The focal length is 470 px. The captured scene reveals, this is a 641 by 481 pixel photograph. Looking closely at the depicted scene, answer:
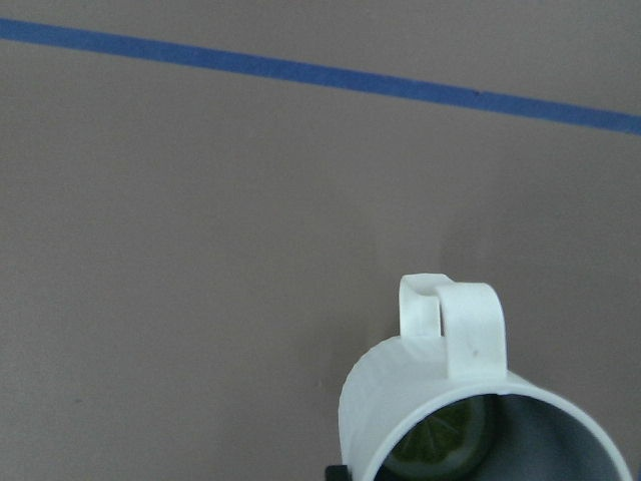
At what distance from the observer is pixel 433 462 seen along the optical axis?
21.5 cm

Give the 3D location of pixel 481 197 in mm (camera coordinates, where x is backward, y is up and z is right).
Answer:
(-248, 24, 85)

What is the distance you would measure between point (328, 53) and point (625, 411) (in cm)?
25.5

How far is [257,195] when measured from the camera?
241mm

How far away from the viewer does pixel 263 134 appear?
240mm

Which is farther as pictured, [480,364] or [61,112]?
[61,112]

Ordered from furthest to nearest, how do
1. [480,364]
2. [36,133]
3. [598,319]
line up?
[598,319]
[36,133]
[480,364]

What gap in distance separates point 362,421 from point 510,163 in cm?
15.6

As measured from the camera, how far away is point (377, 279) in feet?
0.81

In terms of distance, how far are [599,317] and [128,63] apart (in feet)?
0.93

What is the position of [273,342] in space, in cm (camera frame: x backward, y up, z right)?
(-24.7, -5.2, -2.5)

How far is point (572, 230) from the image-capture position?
0.825 ft

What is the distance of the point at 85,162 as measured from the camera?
236mm

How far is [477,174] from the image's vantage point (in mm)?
247

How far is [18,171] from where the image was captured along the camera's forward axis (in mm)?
234

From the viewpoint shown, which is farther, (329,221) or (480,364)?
(329,221)

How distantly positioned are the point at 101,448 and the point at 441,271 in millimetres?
203

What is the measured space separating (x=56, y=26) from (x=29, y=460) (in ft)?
0.73

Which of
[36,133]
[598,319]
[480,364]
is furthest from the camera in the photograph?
[598,319]

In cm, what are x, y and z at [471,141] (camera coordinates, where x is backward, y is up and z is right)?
(-24.5, 5.3, 7.9)

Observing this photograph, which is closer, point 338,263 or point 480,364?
point 480,364

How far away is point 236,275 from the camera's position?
0.24 meters

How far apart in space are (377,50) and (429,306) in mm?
133
